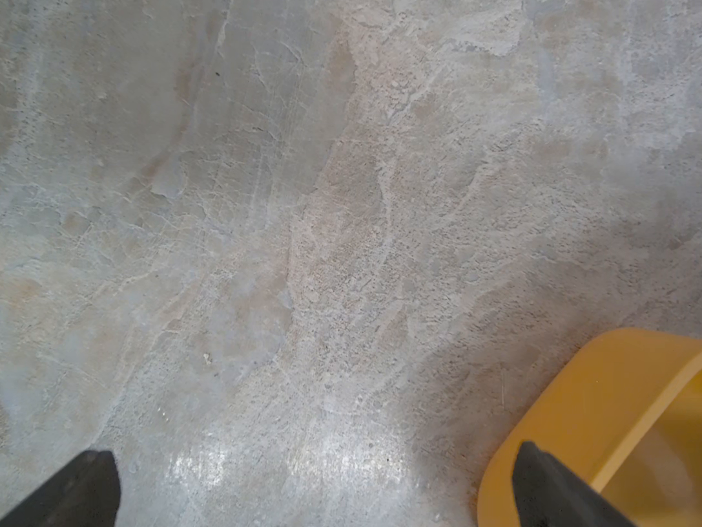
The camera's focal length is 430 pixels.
How far away along the pointing direction is the box at <587, 397> from the gripper fingertips, in metres? Roughly is fine. Tell me briefly. -> 0.08 m or so.
How far do the fingertips need to slide left or right to match up with the box at <587, 397>, in metres? Roughly is fine. Tell me briefly. -> Close to 0.12 m to the right.
